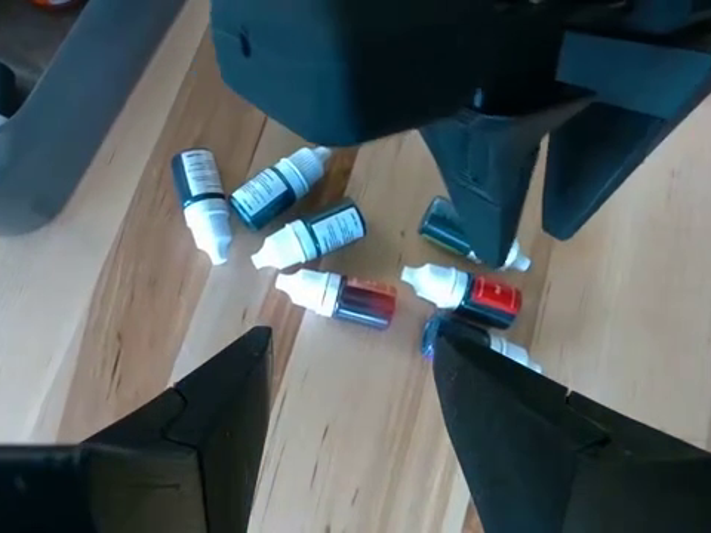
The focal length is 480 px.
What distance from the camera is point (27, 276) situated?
191mm

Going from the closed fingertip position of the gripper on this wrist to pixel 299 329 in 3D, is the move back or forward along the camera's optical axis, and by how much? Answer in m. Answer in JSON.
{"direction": "forward", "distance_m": 0.092}

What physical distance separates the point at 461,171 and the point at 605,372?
0.12m

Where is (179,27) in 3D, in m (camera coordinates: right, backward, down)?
(-0.084, -0.224, -0.115)

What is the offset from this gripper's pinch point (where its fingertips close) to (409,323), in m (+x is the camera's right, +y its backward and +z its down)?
(0.021, -0.099, 0.004)

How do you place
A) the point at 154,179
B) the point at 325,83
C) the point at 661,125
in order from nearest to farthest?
the point at 325,83
the point at 661,125
the point at 154,179

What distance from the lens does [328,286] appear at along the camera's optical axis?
0.626ft

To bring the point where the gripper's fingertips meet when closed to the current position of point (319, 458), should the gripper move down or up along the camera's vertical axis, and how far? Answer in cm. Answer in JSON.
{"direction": "down", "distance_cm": 5.7}

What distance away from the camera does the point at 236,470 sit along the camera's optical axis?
0.07 metres

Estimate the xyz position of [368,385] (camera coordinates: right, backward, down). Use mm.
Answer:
(5, -201, 50)

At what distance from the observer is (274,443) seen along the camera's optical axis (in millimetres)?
191

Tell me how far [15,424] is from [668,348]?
27.8 centimetres

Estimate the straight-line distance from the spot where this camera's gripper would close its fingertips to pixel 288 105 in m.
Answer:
0.06

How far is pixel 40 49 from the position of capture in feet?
0.69

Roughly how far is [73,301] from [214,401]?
0.16m

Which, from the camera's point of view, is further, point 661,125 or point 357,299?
point 357,299

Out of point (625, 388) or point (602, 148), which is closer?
point (602, 148)

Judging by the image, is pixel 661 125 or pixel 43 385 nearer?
pixel 661 125

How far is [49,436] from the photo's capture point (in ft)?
0.59

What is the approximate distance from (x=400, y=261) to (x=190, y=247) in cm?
9.2

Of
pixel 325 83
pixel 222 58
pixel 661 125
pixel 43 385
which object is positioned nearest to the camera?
pixel 325 83

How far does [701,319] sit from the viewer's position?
0.23 metres

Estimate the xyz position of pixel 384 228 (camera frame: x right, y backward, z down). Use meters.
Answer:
(0.012, -0.216, -0.017)

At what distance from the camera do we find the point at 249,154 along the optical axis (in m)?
0.21

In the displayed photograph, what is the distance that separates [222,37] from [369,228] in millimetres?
118

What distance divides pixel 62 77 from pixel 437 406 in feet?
0.63

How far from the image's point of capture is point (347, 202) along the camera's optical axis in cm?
20.0
